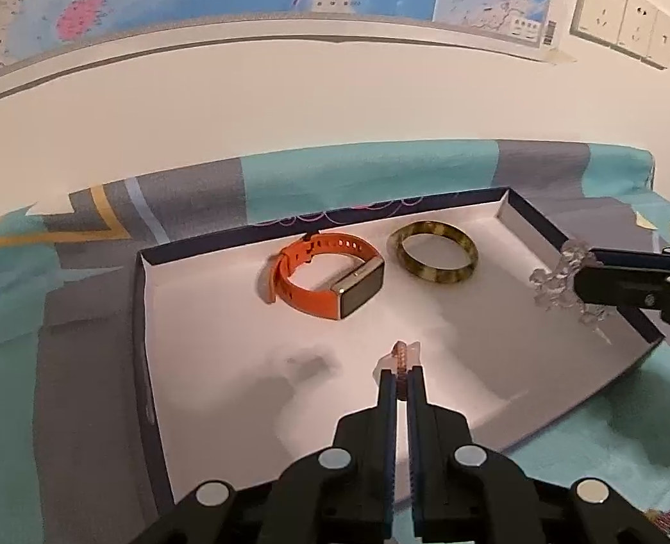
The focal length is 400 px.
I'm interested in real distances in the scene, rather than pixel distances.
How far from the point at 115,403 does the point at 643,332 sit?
332 mm

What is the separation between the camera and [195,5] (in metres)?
0.216

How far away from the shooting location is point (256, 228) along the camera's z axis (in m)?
0.255

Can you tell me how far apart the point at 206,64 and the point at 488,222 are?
26.5cm

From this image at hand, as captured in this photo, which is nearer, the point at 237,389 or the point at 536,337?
the point at 237,389

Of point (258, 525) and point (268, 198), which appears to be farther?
point (268, 198)

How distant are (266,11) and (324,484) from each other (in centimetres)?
28.7

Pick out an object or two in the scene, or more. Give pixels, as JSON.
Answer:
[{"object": "thin pink cord bracelet", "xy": [400, 357]}, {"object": "mottled bangle", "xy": [434, 254]}, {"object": "orange watch", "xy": [328, 276]}]

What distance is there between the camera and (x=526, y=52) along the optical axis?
0.321 metres

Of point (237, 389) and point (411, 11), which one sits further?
point (411, 11)

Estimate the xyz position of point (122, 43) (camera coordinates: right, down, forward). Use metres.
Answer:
(-0.156, -0.157, 0.213)

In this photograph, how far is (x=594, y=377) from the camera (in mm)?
204

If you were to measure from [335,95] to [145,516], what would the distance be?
1.021 feet

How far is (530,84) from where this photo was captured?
0.348 m

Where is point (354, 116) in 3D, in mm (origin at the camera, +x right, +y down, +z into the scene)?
(14, -131, 317)

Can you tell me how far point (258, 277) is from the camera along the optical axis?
0.257m

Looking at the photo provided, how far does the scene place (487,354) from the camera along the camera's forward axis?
22.0 cm

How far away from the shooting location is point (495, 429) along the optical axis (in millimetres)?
182
